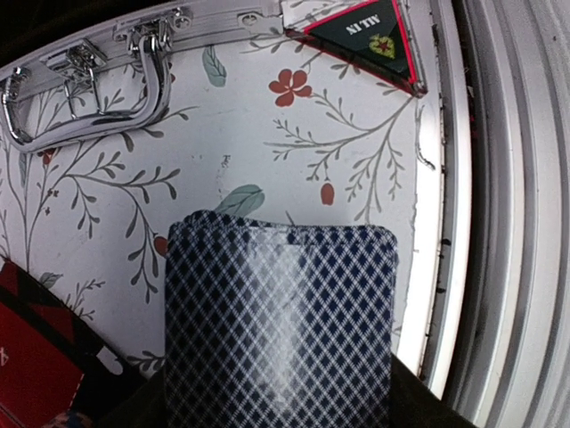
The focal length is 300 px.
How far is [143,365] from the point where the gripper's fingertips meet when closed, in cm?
6.7

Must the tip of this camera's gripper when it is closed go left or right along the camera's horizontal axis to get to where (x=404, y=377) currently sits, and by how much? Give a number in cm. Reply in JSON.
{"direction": "right", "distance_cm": 3.3}

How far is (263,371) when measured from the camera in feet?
0.217

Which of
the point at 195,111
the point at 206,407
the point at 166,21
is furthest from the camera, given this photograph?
the point at 195,111

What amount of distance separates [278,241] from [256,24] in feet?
0.324

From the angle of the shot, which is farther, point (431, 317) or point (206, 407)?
point (431, 317)

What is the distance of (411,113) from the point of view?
0.120 metres

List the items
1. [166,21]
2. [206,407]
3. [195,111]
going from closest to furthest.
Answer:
[206,407] → [166,21] → [195,111]

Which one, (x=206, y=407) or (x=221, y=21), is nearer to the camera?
(x=206, y=407)

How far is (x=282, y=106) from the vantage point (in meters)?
0.122

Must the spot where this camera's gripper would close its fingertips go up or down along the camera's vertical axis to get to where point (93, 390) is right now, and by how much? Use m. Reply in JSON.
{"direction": "down", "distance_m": 0.036}

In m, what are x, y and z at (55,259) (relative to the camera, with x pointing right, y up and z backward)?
(-0.112, -0.024, -0.120)

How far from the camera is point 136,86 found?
0.415 feet

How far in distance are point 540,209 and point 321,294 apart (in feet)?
0.404

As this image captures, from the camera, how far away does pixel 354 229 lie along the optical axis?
0.252 ft

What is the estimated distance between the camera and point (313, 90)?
4.82 inches

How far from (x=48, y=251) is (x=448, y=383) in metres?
0.211

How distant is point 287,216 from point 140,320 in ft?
0.254

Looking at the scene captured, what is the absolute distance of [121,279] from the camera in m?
0.117

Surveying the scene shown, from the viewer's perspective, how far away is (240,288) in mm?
72

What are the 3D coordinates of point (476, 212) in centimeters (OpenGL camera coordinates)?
(9.6, -0.1, -13.0)

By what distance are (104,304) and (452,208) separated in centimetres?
16.9

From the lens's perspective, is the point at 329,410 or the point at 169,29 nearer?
the point at 329,410

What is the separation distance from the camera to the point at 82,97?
128 millimetres

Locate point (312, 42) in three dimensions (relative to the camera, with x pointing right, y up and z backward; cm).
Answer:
(1.3, 7.6, -12.4)

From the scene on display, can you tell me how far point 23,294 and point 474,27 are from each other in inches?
11.77

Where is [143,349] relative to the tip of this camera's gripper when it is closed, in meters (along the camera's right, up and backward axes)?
(-0.061, -0.009, -0.020)
